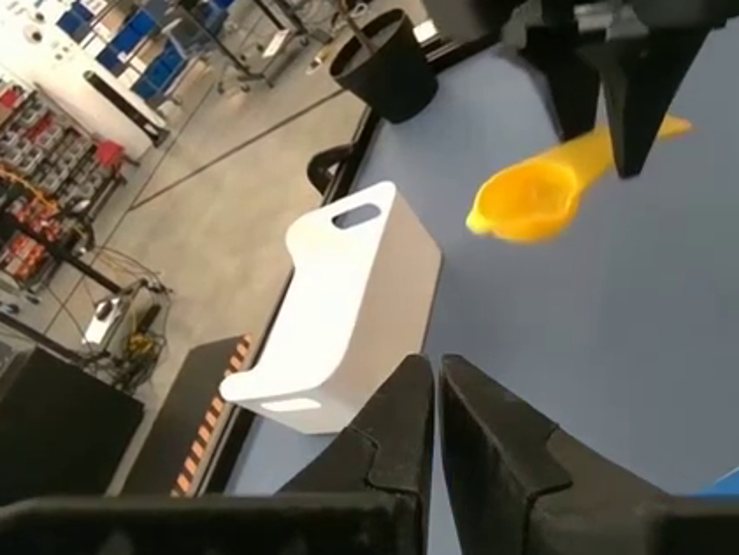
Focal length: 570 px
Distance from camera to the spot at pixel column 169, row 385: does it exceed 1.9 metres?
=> Yes
